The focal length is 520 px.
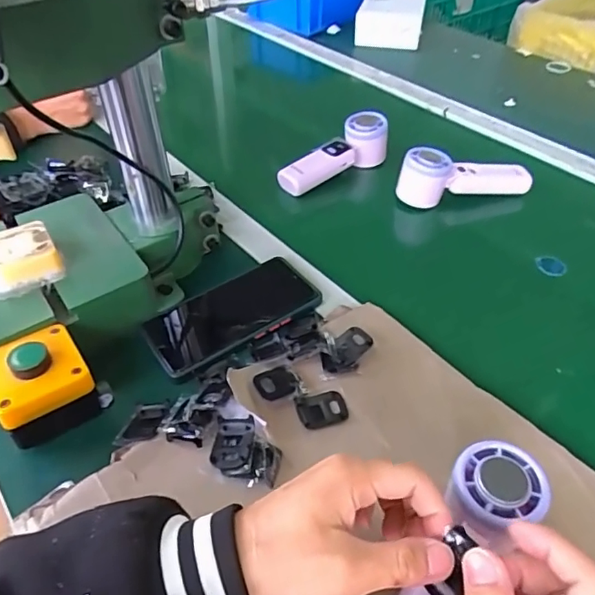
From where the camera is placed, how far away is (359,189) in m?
0.696

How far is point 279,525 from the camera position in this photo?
26.0cm

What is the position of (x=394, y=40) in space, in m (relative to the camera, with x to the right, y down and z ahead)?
(0.194, -0.513, 1.027)

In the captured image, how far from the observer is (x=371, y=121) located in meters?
0.678

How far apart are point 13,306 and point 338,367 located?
0.279 m

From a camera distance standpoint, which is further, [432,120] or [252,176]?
[252,176]

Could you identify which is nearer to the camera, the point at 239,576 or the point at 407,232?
the point at 239,576

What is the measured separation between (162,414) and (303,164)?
0.367m

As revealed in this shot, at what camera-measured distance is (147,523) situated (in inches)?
10.68

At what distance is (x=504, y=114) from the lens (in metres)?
0.811

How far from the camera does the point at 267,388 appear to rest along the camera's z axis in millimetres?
417

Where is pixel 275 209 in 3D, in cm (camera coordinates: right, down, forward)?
(-3.1, -12.2, 71.9)

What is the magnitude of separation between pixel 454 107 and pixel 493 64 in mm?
219

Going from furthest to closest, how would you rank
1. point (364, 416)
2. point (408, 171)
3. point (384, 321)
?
point (408, 171) > point (384, 321) > point (364, 416)

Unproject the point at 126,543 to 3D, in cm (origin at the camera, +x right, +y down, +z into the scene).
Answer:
(-8.6, 12.3, 25.9)

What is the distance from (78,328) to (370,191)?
415mm

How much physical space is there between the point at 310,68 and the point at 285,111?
0.177 m

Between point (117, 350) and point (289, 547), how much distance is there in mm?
280

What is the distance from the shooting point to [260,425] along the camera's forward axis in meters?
0.391

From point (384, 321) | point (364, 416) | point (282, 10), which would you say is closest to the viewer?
point (364, 416)

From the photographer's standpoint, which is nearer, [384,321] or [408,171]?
[384,321]

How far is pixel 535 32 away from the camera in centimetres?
95.9

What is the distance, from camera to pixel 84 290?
44.5cm
